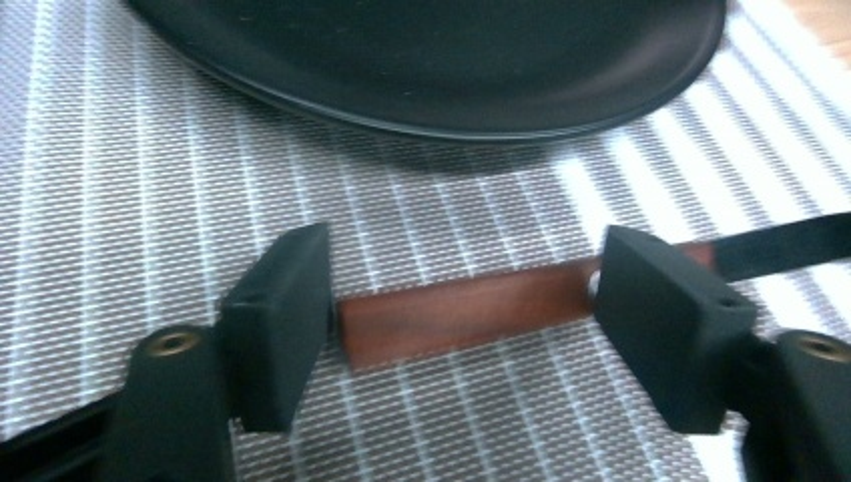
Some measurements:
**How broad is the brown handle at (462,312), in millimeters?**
~15mm

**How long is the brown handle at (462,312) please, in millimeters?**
~56mm

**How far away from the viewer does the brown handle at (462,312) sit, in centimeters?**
~10.0cm

